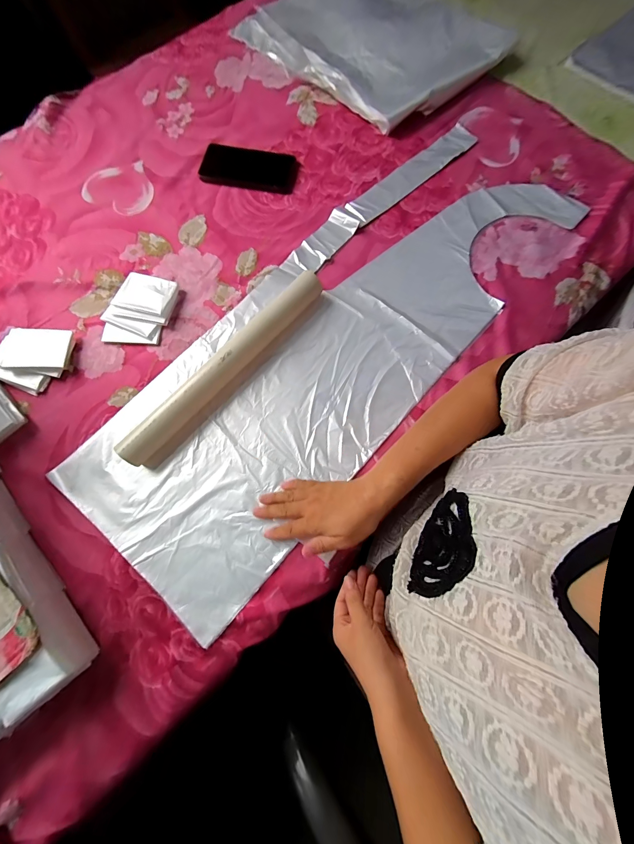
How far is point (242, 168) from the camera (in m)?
0.553
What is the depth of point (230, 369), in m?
0.426
